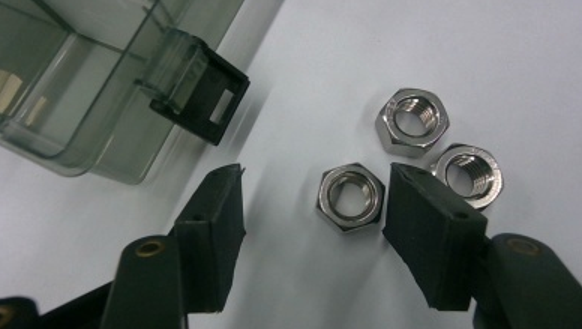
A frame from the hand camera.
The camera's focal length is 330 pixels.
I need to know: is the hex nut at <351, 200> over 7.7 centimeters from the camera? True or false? true
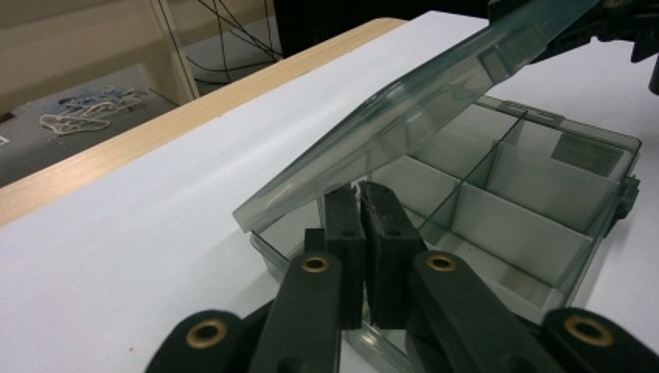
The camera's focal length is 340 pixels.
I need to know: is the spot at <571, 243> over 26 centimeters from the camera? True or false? false
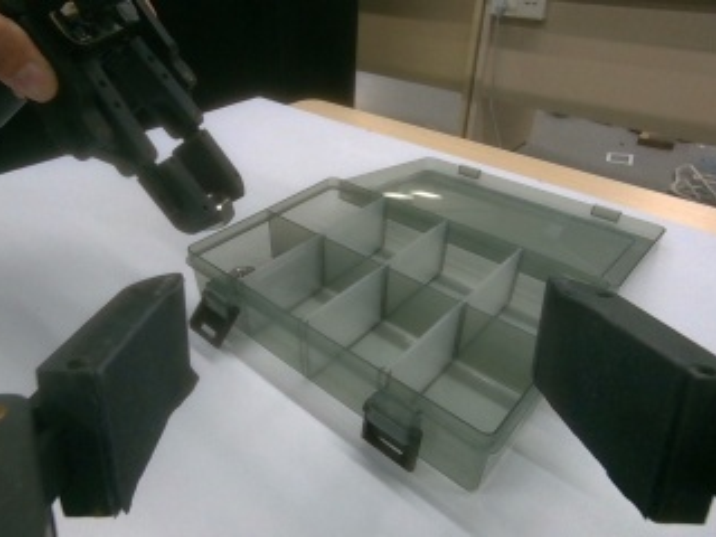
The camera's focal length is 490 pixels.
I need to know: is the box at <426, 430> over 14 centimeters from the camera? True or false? true
